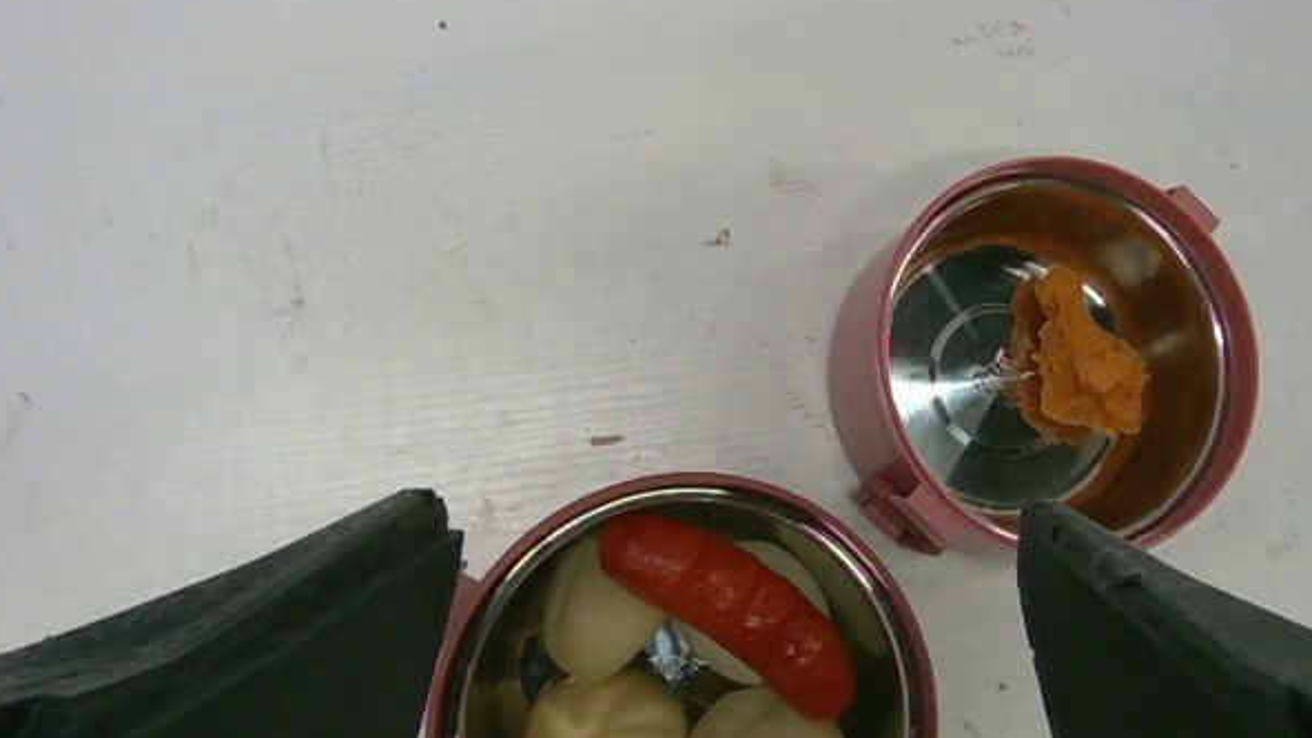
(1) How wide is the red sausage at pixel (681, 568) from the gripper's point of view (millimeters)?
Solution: 26 millimeters
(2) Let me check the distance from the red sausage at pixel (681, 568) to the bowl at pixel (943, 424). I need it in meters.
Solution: 0.149 meters
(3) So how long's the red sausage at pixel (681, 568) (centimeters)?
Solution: 9.2 centimeters
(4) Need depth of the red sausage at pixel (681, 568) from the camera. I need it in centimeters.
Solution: 28.4 centimeters
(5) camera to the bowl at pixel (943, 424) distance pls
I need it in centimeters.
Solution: 39.0 centimeters
